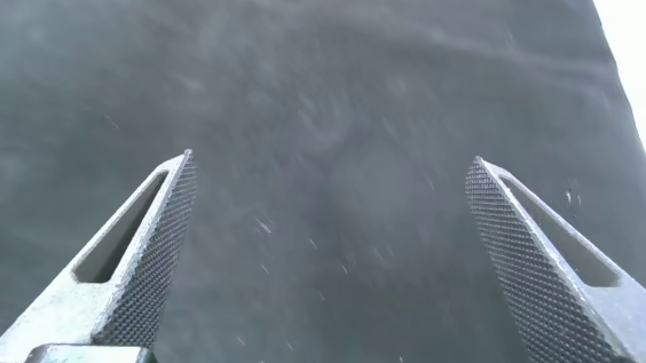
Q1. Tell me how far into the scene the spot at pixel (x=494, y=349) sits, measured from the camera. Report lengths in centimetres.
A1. Roughly 21.0 centimetres

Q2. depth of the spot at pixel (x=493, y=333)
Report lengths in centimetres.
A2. Roughly 21.4 centimetres

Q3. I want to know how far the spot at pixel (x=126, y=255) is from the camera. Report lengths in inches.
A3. Roughly 3.3 inches

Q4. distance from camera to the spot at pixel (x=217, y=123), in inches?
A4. Roughly 10.0 inches

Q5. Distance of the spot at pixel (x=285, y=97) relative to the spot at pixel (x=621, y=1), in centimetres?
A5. Roughly 36.7 centimetres

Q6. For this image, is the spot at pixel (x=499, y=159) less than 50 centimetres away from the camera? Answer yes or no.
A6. Yes

